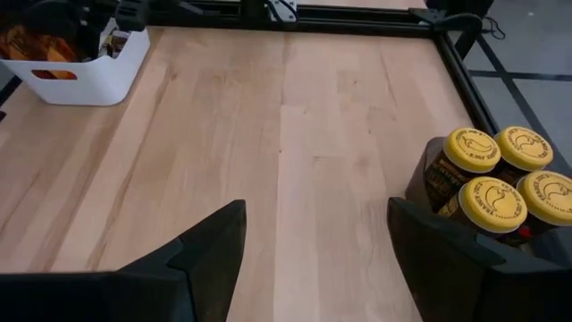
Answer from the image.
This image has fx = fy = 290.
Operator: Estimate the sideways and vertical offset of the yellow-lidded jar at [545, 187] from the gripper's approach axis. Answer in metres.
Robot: 0.21 right, 0.05 down
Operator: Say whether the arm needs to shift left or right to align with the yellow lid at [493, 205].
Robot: right
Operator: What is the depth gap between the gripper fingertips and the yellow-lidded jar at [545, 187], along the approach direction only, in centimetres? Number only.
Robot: 13
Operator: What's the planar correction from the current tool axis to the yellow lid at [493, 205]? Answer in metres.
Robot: 0.16 right, 0.06 down
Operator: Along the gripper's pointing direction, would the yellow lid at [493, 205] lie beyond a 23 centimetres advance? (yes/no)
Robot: No
